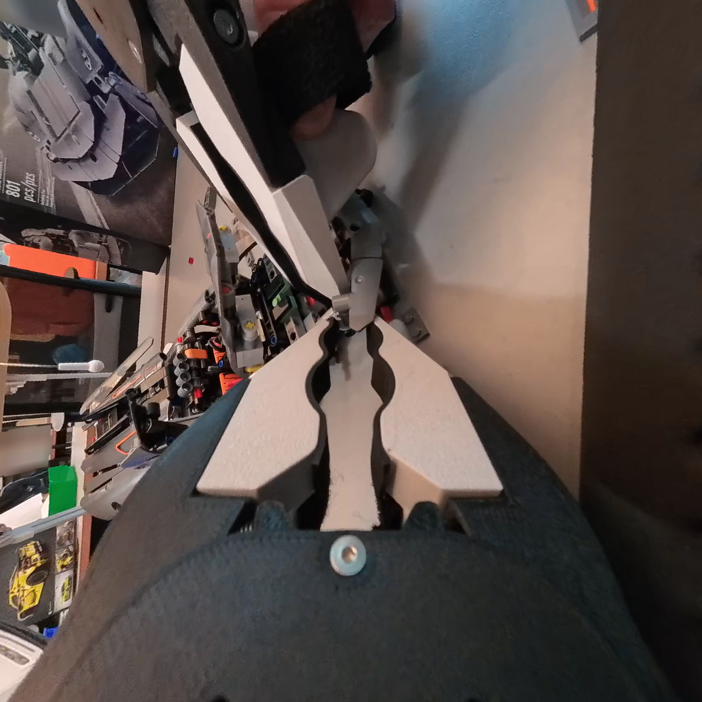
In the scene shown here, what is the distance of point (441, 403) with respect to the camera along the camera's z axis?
8.5 cm

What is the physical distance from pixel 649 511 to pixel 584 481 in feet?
0.061

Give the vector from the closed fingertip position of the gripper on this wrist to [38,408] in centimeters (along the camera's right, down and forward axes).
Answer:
(-100.3, 20.1, 79.5)

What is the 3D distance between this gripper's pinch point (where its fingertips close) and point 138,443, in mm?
139

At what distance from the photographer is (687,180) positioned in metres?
0.074

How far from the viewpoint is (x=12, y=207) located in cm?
33.3

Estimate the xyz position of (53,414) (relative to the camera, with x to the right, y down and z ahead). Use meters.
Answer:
(-1.037, 0.221, 1.026)

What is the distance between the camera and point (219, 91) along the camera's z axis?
83 mm

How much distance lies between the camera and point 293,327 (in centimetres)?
17.6

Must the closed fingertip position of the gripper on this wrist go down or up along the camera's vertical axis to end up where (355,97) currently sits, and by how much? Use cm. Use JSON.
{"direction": "up", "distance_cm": 7.8}

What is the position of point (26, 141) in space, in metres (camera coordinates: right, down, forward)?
(-0.370, -0.239, 0.336)

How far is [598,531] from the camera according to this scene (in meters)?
0.087

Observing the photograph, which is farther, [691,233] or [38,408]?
[38,408]

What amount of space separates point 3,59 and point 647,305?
23.76 inches

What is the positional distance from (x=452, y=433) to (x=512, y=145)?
0.123m

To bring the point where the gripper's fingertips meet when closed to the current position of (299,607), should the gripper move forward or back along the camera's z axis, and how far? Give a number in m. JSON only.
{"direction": "back", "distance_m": 0.108}

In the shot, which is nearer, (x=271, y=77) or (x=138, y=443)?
(x=271, y=77)

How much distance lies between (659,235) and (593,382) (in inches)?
1.71

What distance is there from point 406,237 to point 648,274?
0.100m

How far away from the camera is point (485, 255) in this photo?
12.7 cm

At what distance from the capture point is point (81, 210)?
372 mm

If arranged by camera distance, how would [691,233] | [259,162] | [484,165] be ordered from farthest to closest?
[484,165], [259,162], [691,233]

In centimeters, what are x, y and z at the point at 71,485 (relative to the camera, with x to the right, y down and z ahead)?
(-139.8, 67.2, 147.3)

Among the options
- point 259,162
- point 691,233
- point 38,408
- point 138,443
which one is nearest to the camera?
point 691,233

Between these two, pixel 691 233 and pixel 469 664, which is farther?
pixel 691 233

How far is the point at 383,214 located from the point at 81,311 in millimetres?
1313

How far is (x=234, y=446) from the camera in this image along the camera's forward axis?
72 millimetres
